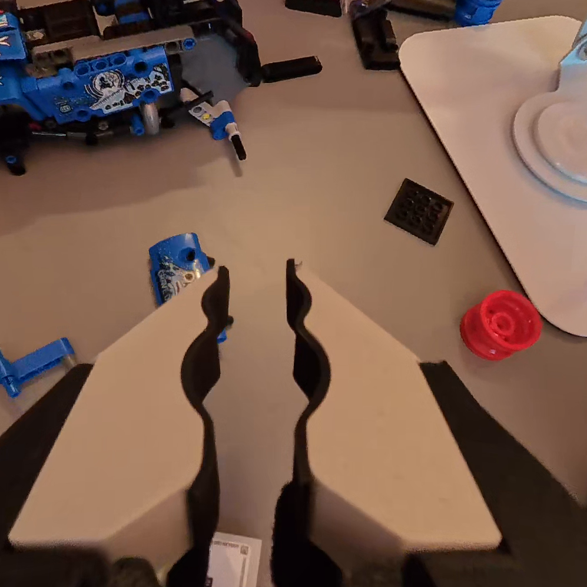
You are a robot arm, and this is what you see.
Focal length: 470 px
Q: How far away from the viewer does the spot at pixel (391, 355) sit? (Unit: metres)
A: ~0.098 metres
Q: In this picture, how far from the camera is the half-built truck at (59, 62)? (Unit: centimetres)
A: ~20.8 centimetres
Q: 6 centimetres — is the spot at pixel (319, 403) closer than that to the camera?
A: No
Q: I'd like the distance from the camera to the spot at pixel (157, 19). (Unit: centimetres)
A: ~21.4 centimetres
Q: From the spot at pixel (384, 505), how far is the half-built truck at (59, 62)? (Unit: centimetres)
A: ~22.6 centimetres
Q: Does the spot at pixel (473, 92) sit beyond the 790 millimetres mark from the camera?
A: No
